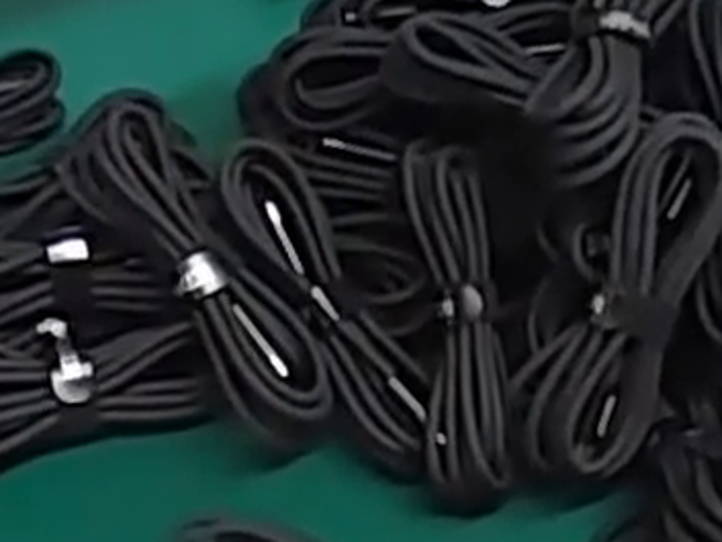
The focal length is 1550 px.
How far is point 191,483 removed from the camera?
0.46 meters

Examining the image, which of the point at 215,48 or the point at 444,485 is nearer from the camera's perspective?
the point at 444,485

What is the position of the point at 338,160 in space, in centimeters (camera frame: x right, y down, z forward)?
(-0.8, -3.7, 51.6)

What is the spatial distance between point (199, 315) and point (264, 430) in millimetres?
39

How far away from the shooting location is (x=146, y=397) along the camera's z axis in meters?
0.47

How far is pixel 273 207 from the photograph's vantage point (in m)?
0.49

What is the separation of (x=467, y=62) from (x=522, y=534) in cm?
14.5

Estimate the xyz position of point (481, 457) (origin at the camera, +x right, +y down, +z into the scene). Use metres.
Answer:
(0.035, 0.054, 0.455)

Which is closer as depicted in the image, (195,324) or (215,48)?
(195,324)

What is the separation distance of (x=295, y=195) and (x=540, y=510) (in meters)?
0.12

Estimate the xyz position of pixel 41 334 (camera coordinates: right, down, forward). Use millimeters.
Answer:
(-98, 19, 471)

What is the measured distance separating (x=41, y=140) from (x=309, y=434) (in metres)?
0.16

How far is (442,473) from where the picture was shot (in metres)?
0.46

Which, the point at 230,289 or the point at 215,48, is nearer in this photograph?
the point at 230,289

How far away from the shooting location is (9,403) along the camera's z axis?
449 millimetres

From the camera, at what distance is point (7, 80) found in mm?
540

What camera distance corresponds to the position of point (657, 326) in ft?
1.47

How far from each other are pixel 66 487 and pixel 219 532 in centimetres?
5.2

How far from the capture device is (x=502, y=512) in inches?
18.58

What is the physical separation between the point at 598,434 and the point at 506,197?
93 millimetres

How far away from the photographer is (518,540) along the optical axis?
0.47 m
